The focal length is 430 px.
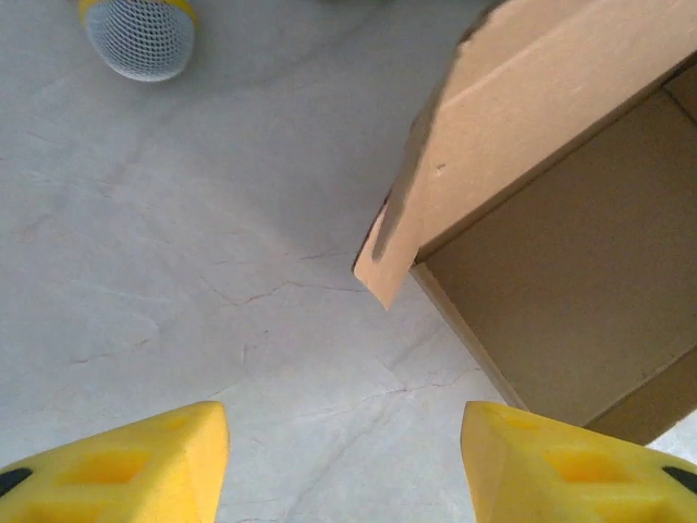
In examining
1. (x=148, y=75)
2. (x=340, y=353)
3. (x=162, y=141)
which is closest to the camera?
(x=148, y=75)

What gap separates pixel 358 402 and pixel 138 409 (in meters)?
0.137

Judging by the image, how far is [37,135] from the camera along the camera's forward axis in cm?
23.6

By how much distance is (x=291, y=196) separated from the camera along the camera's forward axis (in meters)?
0.254

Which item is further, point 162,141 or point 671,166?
point 671,166

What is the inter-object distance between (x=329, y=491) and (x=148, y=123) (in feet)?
0.837

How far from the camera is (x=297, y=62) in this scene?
24.3cm

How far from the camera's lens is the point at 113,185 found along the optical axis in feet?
0.799

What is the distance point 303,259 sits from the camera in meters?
0.259

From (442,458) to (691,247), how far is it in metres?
0.213

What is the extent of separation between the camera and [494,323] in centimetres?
27.3

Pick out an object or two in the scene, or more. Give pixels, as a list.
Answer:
- paper box [545,174]

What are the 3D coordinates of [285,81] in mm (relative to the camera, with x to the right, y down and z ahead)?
(-32, -104, 244)

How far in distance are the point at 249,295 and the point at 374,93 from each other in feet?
0.462

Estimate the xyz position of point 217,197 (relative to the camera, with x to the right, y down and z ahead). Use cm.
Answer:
(-7.3, -3.8, 25.0)

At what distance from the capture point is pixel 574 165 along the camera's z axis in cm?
26.5

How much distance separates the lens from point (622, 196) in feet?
0.890

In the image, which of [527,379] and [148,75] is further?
[527,379]
